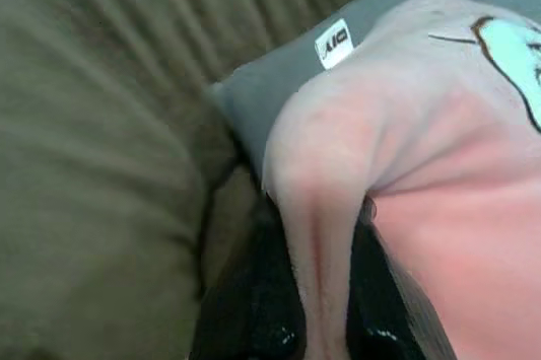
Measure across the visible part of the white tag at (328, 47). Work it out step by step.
Real span ≈ 3.0 cm
Opposite edges: (318, 56), (349, 32)
Apparent span = √((349 - 318)² + (56 - 32)²) = 39 px
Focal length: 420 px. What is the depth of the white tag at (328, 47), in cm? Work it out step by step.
Depth = focal length × real span / apparent span = 420 × 3.0 / 39 = 32.3 cm
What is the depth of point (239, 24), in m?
0.43
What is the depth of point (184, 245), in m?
0.38
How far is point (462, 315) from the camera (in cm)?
9.5
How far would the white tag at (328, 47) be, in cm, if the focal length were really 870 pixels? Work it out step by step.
Depth = focal length × real span / apparent span = 870 × 3.0 / 39 = 66.9 cm
